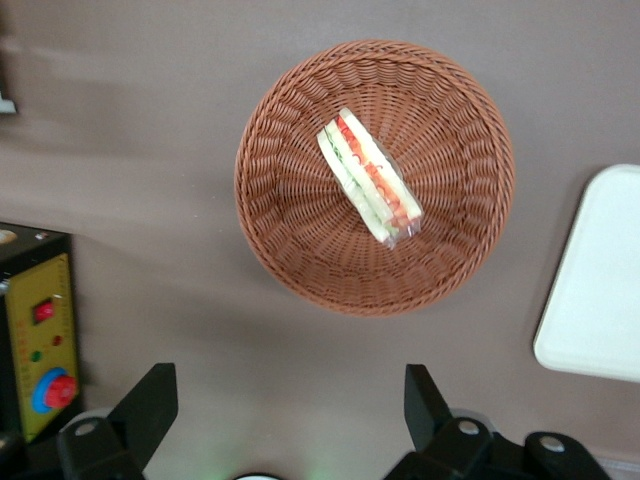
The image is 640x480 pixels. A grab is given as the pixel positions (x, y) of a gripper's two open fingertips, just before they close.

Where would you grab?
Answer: [[344, 224], [412, 159]]

